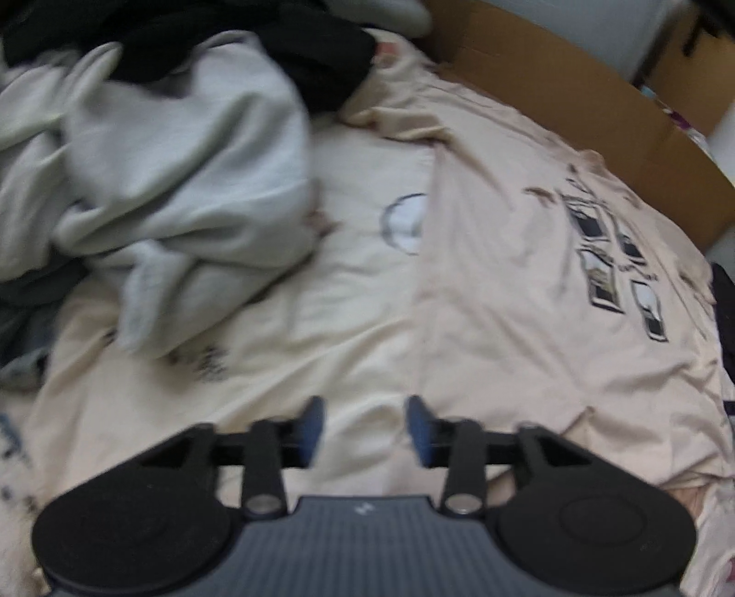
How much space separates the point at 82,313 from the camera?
17.3 cm

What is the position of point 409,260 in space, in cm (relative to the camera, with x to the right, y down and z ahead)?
(3.3, -4.5, 25.6)

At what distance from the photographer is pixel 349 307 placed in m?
0.228

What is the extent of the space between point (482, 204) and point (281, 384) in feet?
0.841

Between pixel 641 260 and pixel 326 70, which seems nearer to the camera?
pixel 326 70

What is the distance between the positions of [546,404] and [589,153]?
1.784 ft

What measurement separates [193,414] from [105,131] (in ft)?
0.637

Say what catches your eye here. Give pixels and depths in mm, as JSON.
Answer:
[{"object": "beige T-shirt", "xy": [505, 299], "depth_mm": 254}, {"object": "cream bed sheet", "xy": [321, 299], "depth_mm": 228}, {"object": "crumpled grey sweatshirt", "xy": [183, 183], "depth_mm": 176}]

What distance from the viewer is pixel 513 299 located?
0.256 meters

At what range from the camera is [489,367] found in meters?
0.223

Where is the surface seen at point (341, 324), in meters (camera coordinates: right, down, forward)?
(-0.017, 0.004, 0.221)

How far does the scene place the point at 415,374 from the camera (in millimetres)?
211

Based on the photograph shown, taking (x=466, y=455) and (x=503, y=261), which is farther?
(x=503, y=261)

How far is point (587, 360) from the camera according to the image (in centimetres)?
24.1

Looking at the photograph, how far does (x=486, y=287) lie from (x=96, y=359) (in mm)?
295

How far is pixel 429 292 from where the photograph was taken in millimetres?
244

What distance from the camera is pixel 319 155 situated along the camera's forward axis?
313mm

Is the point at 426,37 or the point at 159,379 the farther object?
the point at 426,37
